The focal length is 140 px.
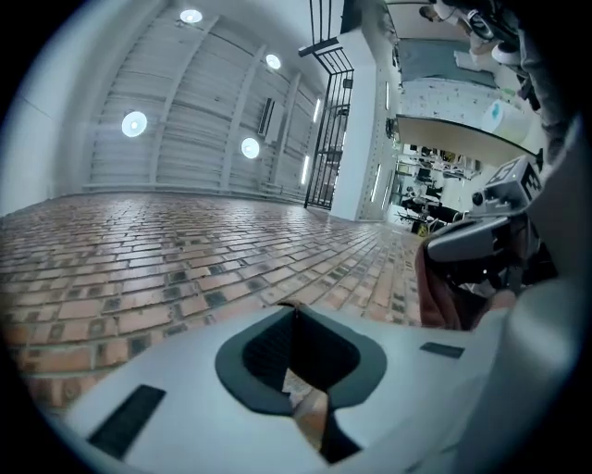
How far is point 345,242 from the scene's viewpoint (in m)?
1.03

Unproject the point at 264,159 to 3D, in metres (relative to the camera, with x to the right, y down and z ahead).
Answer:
(-1.084, -2.596, 4.523)

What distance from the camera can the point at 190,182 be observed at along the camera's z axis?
3007 mm

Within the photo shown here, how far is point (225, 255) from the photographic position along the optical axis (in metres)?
0.48

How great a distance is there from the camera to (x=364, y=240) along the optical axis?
4.062 feet

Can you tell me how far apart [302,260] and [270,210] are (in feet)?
4.86

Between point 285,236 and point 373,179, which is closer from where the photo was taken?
point 285,236

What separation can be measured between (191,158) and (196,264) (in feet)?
12.93

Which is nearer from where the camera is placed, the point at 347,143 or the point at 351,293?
the point at 351,293

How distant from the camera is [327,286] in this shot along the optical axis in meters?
0.43

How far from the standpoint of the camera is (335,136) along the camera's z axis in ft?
11.90

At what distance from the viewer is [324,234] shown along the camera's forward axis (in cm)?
113.2

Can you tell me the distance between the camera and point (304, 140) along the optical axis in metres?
5.58

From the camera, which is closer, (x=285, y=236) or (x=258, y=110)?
(x=285, y=236)

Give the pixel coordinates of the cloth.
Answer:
(309, 408)

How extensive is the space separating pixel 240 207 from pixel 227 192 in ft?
8.21

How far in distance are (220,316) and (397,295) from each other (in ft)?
1.82

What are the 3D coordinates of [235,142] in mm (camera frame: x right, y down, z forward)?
(-1783, -2740, 3566)
